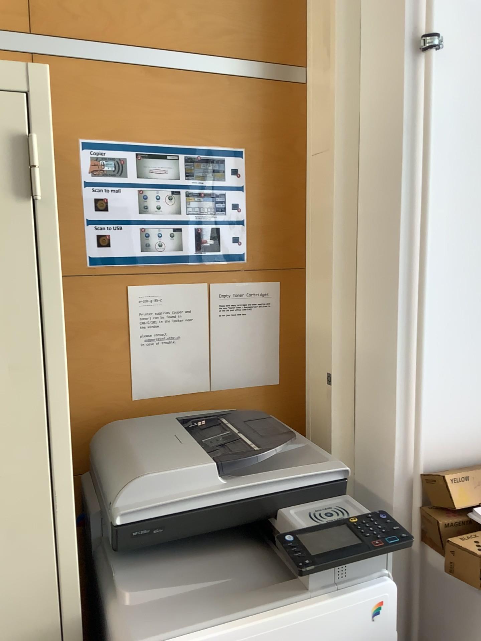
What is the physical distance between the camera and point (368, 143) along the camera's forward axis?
4.06 feet

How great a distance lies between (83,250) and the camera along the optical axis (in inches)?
50.5

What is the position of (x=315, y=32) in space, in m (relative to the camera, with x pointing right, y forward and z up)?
(0.18, 1.25, 0.66)

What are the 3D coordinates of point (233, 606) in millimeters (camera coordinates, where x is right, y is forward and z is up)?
(-11, 866, -475)

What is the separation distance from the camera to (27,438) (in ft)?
2.64

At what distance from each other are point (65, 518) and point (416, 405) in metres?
0.80

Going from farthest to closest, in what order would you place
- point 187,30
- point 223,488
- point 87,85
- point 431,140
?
point 187,30 → point 87,85 → point 431,140 → point 223,488

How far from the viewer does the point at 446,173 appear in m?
1.19

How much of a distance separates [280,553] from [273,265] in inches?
30.1

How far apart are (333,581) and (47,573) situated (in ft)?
1.56

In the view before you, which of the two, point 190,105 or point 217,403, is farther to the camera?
point 217,403

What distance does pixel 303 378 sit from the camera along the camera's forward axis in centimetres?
144

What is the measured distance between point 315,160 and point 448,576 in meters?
0.98

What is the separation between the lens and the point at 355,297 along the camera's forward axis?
132 cm

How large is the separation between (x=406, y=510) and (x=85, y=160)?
3.67 ft

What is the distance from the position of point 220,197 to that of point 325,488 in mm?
770

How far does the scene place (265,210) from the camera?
4.81 ft

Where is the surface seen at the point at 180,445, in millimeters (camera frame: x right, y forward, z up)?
(-118, 1067, -265)

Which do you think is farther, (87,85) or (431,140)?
(87,85)

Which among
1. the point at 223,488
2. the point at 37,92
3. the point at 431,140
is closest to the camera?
the point at 37,92

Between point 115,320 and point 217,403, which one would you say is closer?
point 115,320

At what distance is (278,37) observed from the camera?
1416 mm

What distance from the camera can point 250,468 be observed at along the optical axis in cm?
108
